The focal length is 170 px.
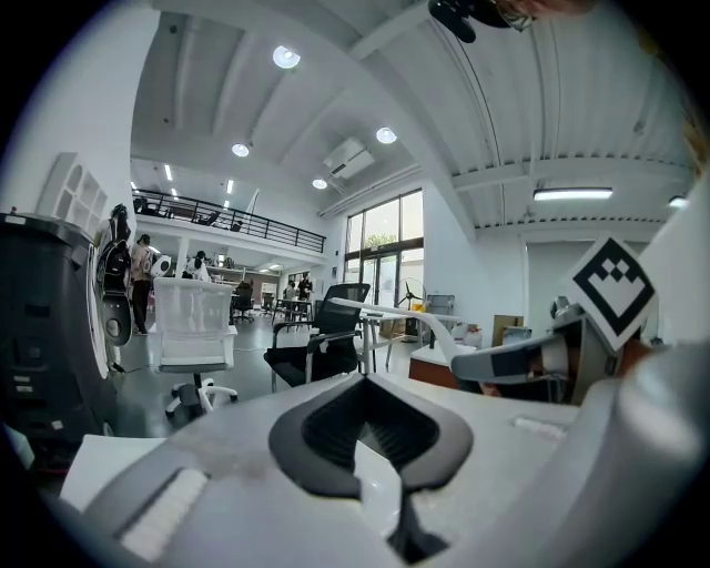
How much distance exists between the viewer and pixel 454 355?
160mm

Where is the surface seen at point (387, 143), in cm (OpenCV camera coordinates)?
(74.3, -388.2, 363.1)

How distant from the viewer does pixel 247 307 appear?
4062mm

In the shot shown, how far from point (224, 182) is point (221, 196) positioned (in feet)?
1.57

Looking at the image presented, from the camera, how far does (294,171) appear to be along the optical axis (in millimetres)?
4876

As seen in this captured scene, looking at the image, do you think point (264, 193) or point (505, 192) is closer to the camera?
point (505, 192)

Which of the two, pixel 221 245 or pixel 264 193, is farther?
pixel 264 193

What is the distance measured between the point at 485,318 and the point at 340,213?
18.807 ft

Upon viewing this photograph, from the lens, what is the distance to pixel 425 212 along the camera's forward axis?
152.47 inches

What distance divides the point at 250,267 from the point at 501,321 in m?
7.31

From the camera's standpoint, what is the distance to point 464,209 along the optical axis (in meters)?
2.17

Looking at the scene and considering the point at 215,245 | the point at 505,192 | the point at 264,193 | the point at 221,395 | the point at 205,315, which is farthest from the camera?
the point at 264,193

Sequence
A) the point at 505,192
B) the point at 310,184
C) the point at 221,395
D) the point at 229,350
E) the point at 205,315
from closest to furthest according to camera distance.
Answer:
the point at 205,315 → the point at 229,350 → the point at 221,395 → the point at 505,192 → the point at 310,184

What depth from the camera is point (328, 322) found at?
1186 millimetres

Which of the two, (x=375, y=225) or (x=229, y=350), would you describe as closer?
(x=229, y=350)

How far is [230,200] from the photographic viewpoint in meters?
4.36

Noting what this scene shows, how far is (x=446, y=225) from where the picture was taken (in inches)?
138.35

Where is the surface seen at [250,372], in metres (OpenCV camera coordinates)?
(-1.126, 0.862, 1.435)

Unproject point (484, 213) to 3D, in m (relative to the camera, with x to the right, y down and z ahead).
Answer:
(2.266, -1.369, 2.497)

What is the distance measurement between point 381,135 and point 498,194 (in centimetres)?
293.4

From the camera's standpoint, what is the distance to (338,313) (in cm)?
116.9

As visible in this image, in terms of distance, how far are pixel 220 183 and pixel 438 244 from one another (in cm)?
671.0

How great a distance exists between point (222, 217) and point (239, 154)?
1.94 m
